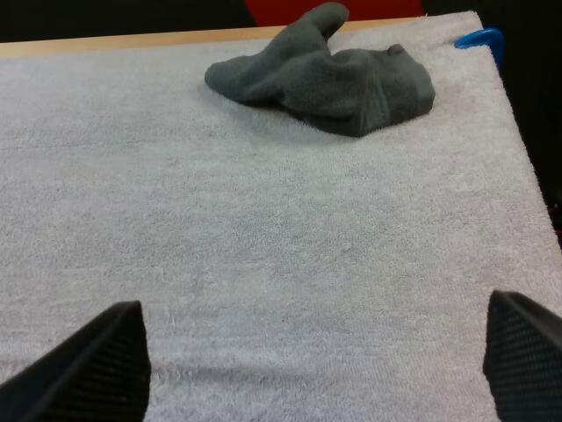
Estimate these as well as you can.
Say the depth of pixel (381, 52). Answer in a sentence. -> It's 57.9 cm away.
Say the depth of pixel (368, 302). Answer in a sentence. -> It's 38.0 cm away.
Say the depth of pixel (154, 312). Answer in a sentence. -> It's 39.4 cm away.
